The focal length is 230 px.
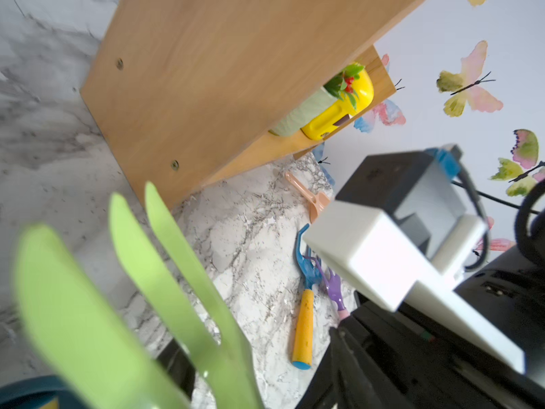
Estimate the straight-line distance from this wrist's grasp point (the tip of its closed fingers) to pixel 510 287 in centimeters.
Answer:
13.0

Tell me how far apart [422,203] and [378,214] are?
0.016m

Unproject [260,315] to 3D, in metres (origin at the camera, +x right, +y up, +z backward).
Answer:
(-0.017, -0.138, -0.300)

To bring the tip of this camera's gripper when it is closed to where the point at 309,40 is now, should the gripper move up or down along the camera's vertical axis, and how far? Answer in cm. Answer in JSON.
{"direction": "up", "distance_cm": 14.0}

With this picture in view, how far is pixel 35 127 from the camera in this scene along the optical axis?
0.196 metres

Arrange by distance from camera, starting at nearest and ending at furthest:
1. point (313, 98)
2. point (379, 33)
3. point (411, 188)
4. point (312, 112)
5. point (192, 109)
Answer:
point (411, 188), point (379, 33), point (192, 109), point (313, 98), point (312, 112)

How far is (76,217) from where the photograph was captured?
0.635ft

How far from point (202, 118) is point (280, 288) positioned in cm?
25.9

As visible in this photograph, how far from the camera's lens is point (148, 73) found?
0.610ft

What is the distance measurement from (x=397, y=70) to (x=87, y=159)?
58.5 centimetres

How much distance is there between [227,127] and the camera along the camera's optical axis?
170mm

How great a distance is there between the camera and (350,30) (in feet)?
0.411

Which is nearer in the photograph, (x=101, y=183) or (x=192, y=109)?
(x=192, y=109)

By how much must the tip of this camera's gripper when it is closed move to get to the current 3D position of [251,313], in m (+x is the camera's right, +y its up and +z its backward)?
(-0.024, -0.079, -0.196)

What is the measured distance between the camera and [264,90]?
15.1 cm

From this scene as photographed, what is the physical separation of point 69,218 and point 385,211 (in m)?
0.242

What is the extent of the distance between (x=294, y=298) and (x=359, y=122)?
433mm

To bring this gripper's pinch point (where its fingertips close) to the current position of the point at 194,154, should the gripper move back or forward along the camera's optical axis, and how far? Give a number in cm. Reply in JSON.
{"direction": "forward", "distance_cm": 9.6}

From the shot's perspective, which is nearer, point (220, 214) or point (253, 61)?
point (253, 61)

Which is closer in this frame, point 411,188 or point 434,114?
point 411,188

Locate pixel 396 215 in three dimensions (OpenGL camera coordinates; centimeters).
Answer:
(3.5, -0.3, -6.7)

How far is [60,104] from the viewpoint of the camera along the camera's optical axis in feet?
0.713

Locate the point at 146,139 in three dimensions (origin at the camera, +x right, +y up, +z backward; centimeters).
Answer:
(-11.7, 5.6, -20.7)

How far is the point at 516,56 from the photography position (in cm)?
42.7

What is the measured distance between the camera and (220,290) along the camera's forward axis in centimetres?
27.0

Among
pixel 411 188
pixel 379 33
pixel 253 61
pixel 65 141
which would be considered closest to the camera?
pixel 411 188

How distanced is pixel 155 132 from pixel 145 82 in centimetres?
3.8
